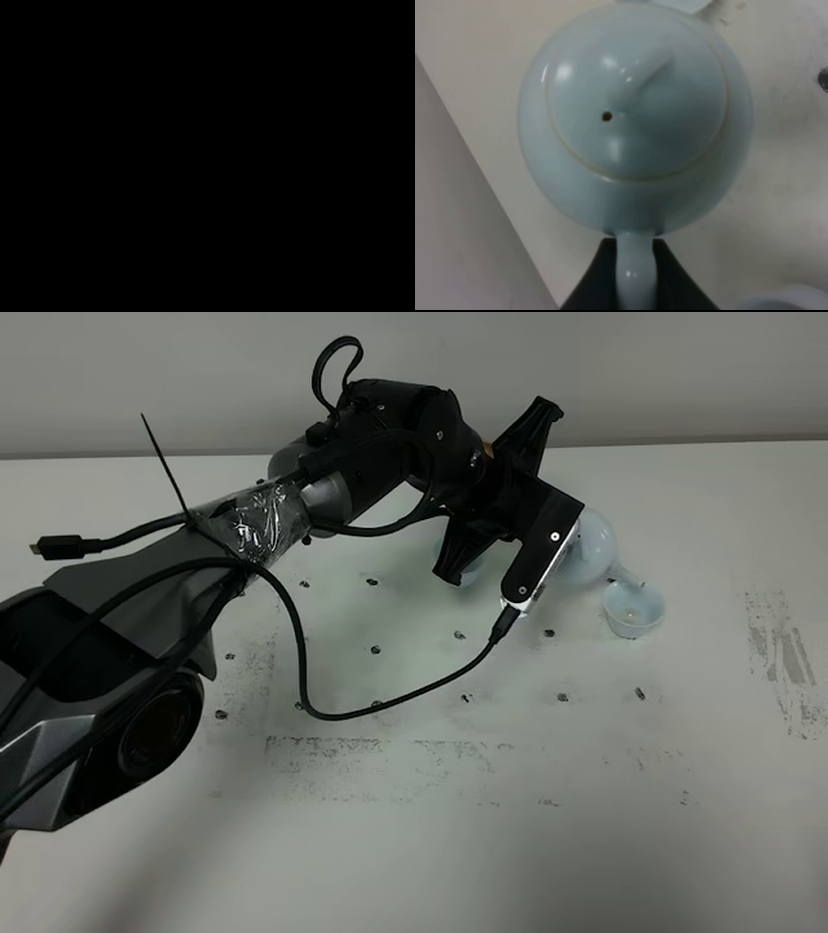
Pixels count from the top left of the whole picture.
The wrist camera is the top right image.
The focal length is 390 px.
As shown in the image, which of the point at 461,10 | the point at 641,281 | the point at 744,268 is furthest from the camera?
the point at 461,10

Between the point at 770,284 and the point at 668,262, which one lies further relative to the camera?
the point at 770,284

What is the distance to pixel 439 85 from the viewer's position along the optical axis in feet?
1.206

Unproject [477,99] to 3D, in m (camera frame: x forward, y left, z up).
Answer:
(0.335, 0.125, 0.050)

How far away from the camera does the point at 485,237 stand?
367 mm

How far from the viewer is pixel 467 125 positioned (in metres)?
0.354

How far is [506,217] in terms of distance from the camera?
1.149 ft

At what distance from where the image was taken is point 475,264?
1.170 feet

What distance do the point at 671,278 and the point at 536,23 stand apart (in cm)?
22.5

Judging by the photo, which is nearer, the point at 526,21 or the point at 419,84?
the point at 526,21

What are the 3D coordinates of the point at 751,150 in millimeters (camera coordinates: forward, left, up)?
(195, -62, 3)

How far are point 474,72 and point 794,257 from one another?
276 millimetres

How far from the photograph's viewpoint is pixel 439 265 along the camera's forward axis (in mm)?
341

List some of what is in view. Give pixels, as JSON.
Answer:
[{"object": "teapot", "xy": [634, 109]}]

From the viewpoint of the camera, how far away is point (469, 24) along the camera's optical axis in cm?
31.9

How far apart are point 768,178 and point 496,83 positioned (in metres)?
0.222

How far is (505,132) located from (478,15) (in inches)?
3.64

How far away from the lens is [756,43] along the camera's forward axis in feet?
0.597
